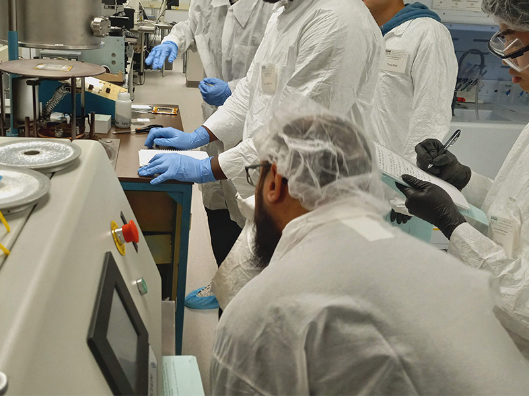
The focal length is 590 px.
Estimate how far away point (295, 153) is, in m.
1.186
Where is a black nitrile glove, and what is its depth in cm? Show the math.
Location: (431, 204)
Endpoints: (402, 179), (457, 226)
Size in the image = √((457 - 402)² + (226 - 179)²) = 72 px
True size ≈ 18.7 cm
Distance = focal length · true size / size in the image = 590 · 18.7 / 72 = 153.2 cm
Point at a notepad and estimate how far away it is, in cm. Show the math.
Location: (404, 166)
Endpoints: (377, 156), (470, 206)
Size in the image = √((470 - 377)² + (206 - 156)²) = 106 px
True size ≈ 29.5 cm
Distance = focal length · true size / size in the image = 590 · 29.5 / 106 = 164.2 cm
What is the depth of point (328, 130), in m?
1.188
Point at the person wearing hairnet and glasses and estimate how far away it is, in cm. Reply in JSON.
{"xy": [220, 51], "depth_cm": 257.5}
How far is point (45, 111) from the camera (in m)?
2.080
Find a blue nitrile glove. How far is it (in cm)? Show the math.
Location: (178, 169)
Endpoints: (139, 168), (212, 171)
Size in the image = √((212 - 139)² + (171 - 168)²) = 73 px
True size ≈ 21.9 cm
Distance = focal length · true size / size in the image = 590 · 21.9 / 73 = 177.0 cm
